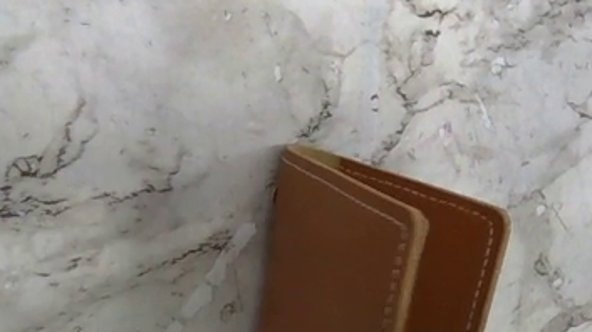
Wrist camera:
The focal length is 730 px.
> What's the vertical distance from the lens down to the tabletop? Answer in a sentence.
The lens's height over the tabletop is 18.0 cm.
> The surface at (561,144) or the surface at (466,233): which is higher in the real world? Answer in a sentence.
The one that's higher is the surface at (466,233).
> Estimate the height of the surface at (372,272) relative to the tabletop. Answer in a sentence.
The surface at (372,272) is 6.5 cm above the tabletop.
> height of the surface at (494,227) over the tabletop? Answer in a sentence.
Relative to the tabletop, the height of the surface at (494,227) is 6.9 cm.
